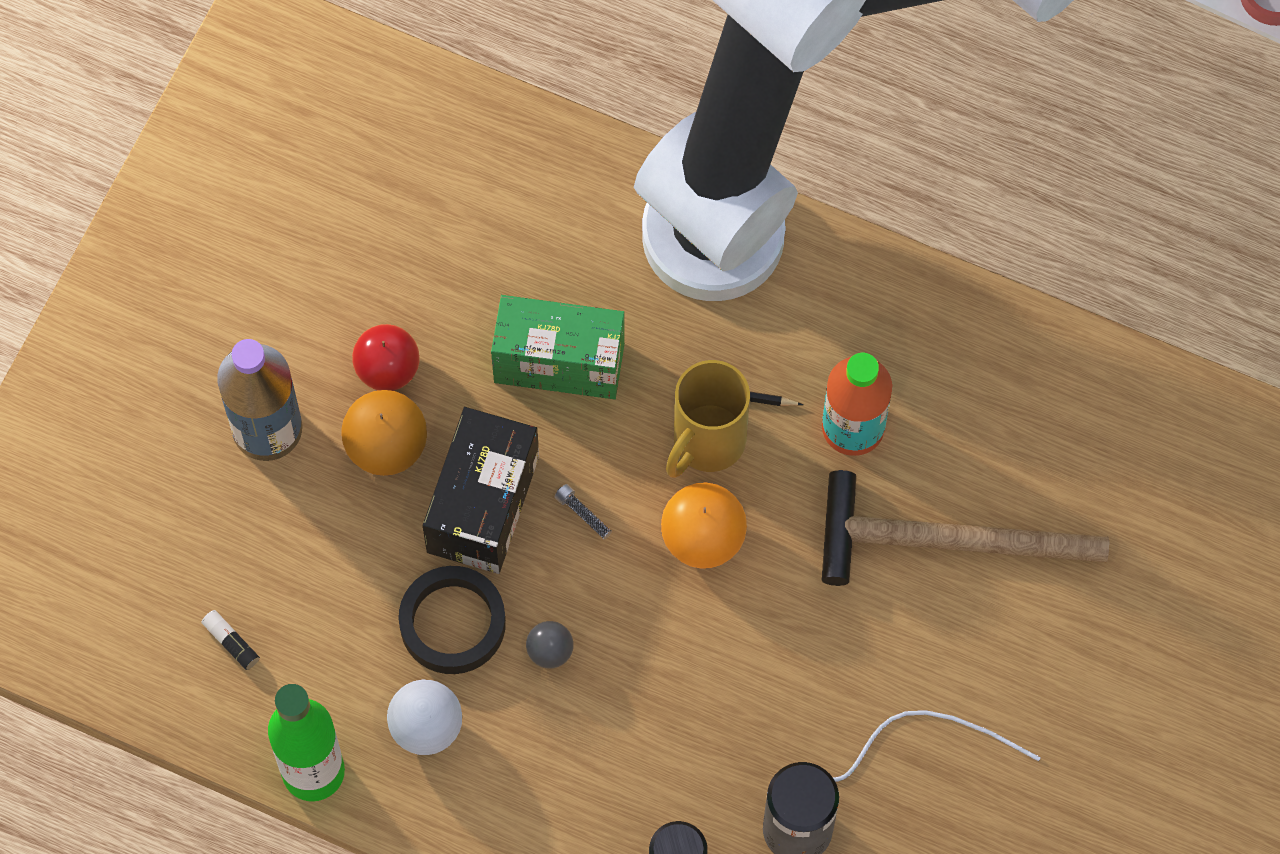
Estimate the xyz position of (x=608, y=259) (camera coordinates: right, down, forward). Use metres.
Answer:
(-0.032, -0.168, 3.566)

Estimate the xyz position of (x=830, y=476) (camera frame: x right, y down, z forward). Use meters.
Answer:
(0.186, 0.048, 3.461)

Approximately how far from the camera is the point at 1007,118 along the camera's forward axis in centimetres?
467.2

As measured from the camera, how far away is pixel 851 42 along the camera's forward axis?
4.713 metres

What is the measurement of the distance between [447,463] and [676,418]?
0.736ft

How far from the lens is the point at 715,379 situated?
135.42 inches

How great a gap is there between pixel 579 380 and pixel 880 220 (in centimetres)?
122.2

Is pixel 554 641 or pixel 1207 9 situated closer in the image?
pixel 554 641

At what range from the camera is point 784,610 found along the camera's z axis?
11.257ft

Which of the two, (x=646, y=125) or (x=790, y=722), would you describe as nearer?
(x=790, y=722)

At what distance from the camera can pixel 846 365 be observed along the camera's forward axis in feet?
11.108

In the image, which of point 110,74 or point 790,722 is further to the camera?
point 110,74

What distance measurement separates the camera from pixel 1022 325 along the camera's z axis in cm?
354.0

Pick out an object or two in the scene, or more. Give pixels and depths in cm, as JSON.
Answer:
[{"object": "can", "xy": [800, 809], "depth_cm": 323.3}]

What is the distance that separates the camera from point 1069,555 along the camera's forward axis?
343.2 centimetres

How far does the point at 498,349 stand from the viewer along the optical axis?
11.287 feet

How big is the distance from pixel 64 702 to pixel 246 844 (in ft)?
3.125

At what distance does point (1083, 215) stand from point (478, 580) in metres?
1.473
